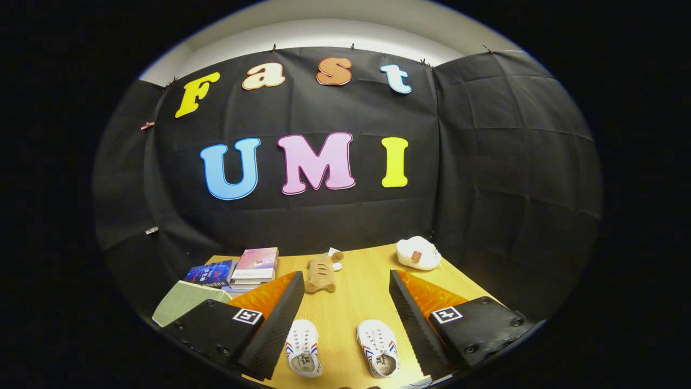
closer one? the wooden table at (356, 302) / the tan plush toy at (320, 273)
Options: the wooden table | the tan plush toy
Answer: the wooden table
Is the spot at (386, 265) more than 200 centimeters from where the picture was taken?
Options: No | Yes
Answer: No
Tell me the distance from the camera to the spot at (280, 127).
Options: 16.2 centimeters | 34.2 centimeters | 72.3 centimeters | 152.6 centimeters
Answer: 72.3 centimeters
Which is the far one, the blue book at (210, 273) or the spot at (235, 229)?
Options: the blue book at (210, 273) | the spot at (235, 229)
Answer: the spot at (235, 229)
